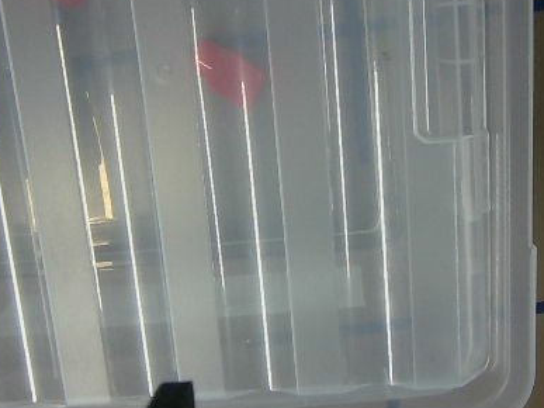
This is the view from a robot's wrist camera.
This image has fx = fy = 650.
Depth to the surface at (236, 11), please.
roughly 35 cm

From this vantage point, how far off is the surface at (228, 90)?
roughly 36 cm

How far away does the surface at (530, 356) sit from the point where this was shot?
roughly 32 cm

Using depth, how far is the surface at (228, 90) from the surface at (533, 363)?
roughly 22 cm

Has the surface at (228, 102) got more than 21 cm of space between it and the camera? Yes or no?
yes

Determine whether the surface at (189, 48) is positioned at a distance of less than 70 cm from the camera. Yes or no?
yes

